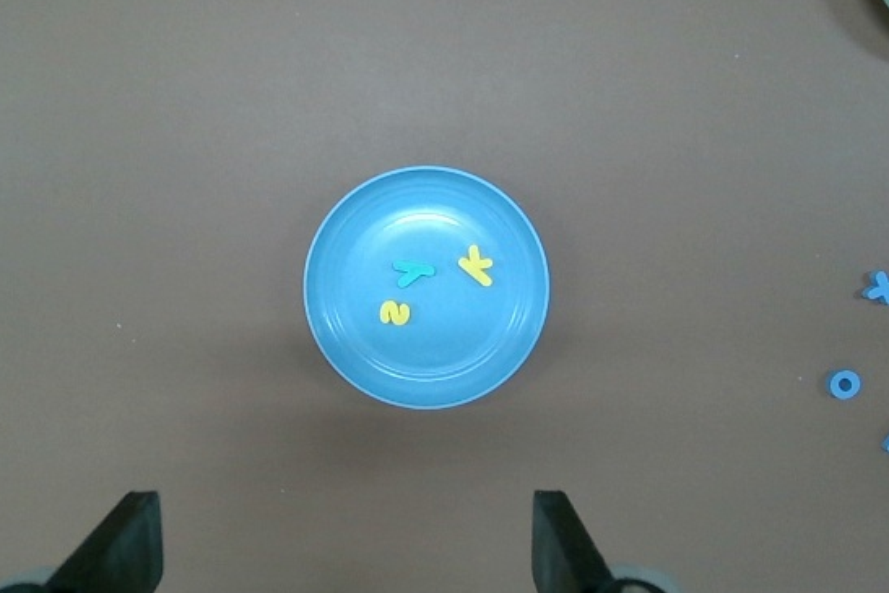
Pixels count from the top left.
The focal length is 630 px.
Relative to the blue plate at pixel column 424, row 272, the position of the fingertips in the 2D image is lower.
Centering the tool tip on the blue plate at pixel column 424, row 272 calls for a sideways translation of 1.6 inches right.
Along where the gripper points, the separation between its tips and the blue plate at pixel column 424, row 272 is 14.3 inches.
